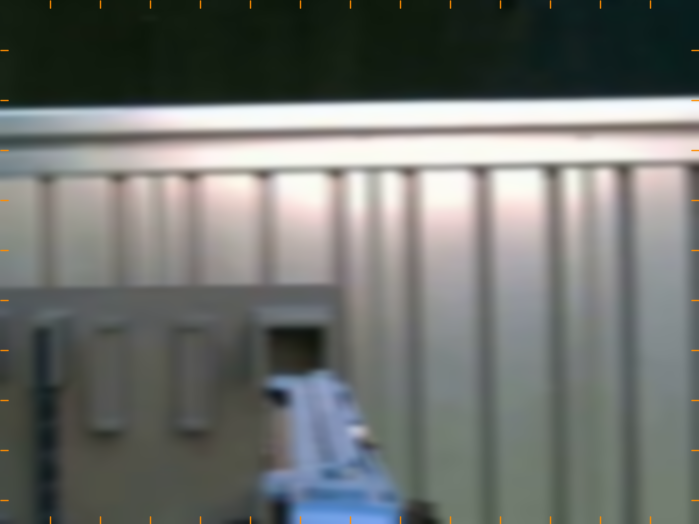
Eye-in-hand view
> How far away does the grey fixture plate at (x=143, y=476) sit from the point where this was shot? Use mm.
Looking through the camera, the grey fixture plate at (x=143, y=476) is about 402 millimetres away.
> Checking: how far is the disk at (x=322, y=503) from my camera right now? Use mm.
In camera coordinates, the disk at (x=322, y=503) has a depth of 138 millimetres.
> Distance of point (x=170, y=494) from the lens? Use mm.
The range from the camera to point (x=170, y=494) is 404 millimetres.
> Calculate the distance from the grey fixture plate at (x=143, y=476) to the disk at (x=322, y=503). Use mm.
The actual distance between the grey fixture plate at (x=143, y=476) and the disk at (x=322, y=503) is close to 293 millimetres.
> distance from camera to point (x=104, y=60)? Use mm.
Point (x=104, y=60) has a depth from the camera of 1197 millimetres.
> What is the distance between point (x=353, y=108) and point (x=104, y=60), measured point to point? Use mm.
The 3D distance between point (x=353, y=108) and point (x=104, y=60) comes to 911 millimetres.
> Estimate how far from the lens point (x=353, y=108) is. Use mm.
In camera coordinates, point (x=353, y=108) has a depth of 415 millimetres.
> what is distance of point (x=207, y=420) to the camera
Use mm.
Along the camera's viewing axis, point (x=207, y=420) is 397 millimetres out.
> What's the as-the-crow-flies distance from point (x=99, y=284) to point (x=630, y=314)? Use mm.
Measured in 3D, the distance from point (x=99, y=284) to point (x=630, y=314) is 292 millimetres.
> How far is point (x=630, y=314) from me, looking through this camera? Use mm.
In camera coordinates, point (x=630, y=314) has a depth of 435 millimetres.
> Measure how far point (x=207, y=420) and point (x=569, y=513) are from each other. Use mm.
The distance of point (x=207, y=420) from point (x=569, y=513) is about 206 millimetres.
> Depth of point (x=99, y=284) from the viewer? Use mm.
In camera coordinates, point (x=99, y=284) has a depth of 404 millimetres.
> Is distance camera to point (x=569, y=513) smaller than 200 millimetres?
no
